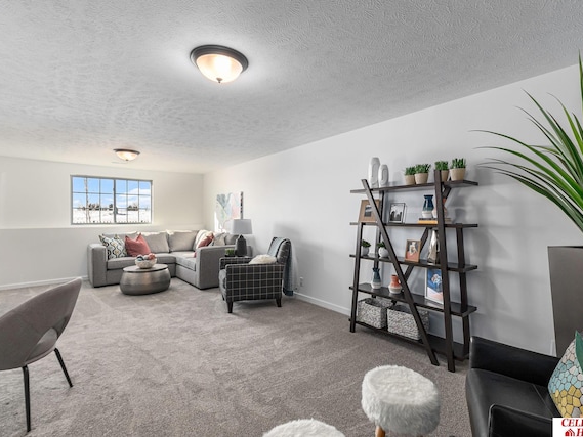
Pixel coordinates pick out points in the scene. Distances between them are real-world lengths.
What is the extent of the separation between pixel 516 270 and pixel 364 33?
2.18 m

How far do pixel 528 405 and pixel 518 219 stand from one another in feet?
5.27

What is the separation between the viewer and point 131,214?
22.2ft

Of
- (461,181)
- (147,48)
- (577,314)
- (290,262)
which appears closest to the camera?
(577,314)

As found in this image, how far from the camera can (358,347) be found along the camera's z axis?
282 centimetres

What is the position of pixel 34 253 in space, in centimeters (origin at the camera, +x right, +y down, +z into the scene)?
(-464, 63, 546)

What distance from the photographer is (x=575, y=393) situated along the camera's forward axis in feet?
3.51

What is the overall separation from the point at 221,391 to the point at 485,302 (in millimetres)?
2300

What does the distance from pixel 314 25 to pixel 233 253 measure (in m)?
3.94

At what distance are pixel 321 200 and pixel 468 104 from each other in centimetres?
208

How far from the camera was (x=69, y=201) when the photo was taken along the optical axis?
234 inches

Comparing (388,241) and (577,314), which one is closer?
(577,314)

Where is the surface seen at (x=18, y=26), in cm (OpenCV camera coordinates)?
(-159, -112, 176)

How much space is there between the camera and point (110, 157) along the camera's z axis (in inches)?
212

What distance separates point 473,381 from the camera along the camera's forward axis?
4.72 ft

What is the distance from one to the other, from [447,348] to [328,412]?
1.18 meters

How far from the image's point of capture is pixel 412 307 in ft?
8.68

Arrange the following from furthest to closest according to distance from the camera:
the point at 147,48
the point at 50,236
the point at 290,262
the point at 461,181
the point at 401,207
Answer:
1. the point at 50,236
2. the point at 290,262
3. the point at 401,207
4. the point at 461,181
5. the point at 147,48

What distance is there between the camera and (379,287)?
3.20 m

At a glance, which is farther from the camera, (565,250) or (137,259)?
(137,259)

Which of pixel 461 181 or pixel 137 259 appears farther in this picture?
pixel 137 259

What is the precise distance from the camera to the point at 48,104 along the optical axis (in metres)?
2.96

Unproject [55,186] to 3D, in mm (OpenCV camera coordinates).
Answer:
(-4513, -608, 5781)
